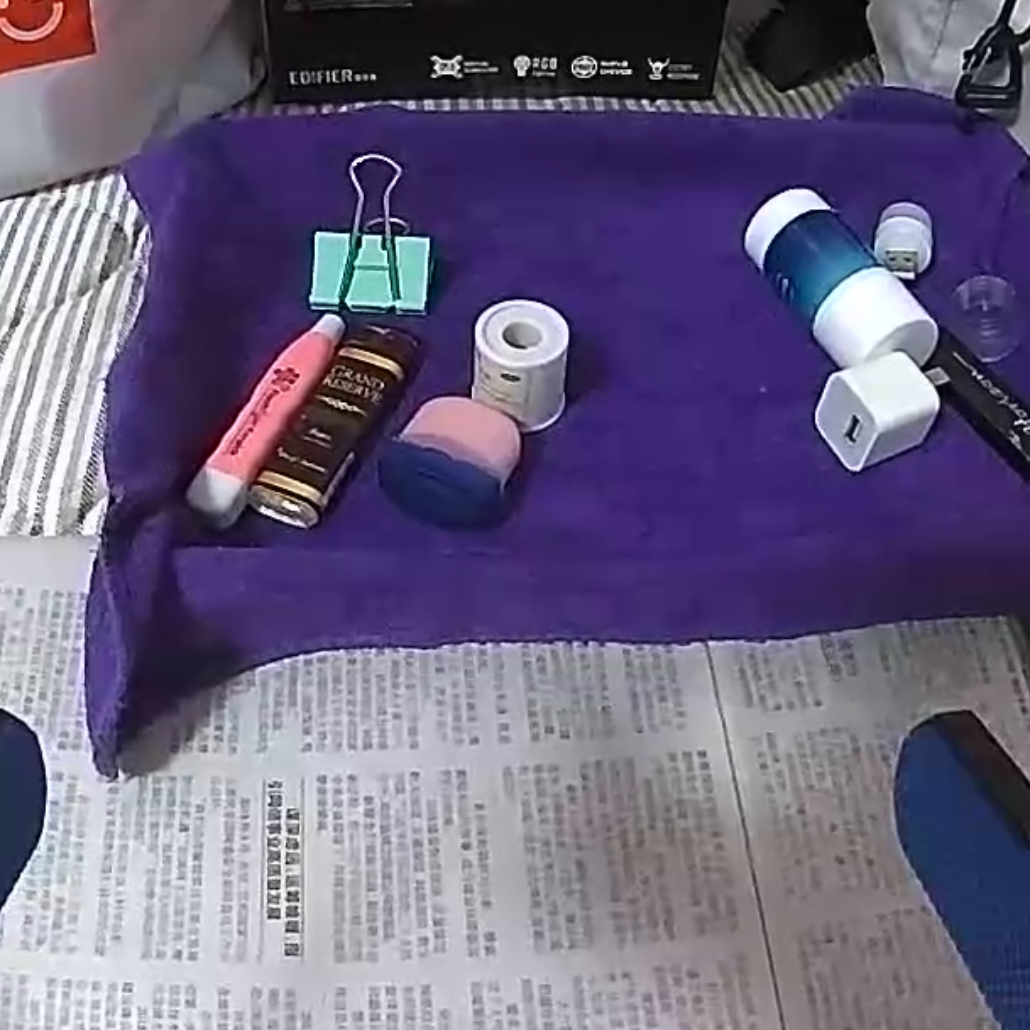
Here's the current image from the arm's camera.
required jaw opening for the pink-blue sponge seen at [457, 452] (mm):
38
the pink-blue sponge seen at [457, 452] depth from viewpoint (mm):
297
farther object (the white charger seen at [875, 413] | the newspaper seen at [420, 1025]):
white charger
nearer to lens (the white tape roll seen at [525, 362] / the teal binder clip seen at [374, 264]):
white tape roll
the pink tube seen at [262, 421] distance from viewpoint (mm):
313
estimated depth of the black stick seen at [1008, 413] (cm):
32
